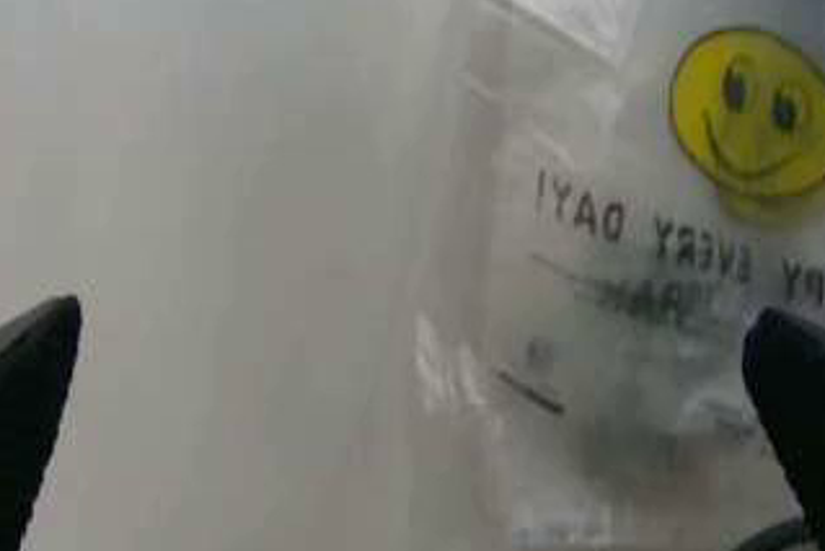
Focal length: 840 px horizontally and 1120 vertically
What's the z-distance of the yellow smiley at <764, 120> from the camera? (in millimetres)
435 mm

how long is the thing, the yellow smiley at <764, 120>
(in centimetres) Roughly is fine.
10 cm

